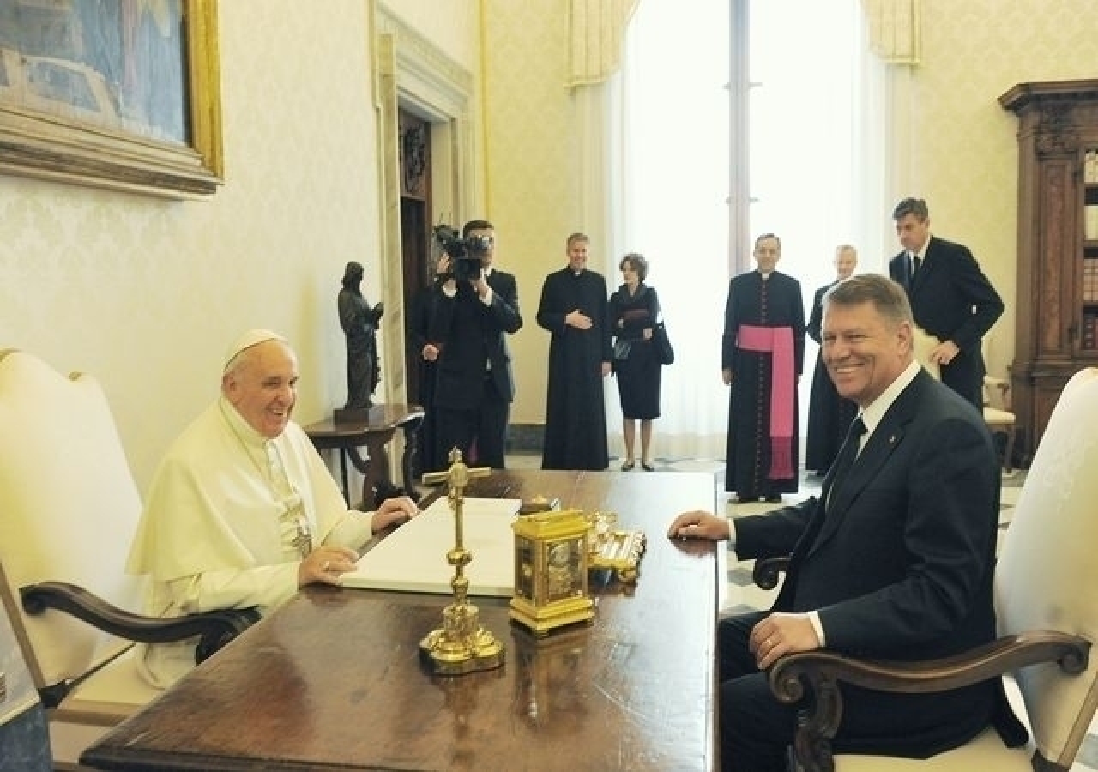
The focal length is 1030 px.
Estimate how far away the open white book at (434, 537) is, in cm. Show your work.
Endpoints: (341, 577), (513, 587)
True size ≈ 33.2 cm
Apparent size = √((513 − 341)² + (587 − 577)²) = 172 px
Depth = focal length × true size / apparent size = 1030 × 33.2 / 172 = 198.8 cm
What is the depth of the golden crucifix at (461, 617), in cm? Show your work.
Endpoints: (456, 447), (486, 671)
True size ≈ 32.8 cm
Apparent size = √((486 − 456)² + (671 − 447)²) = 226 px
Depth = focal length × true size / apparent size = 1030 × 32.8 / 226 = 149.5 cm
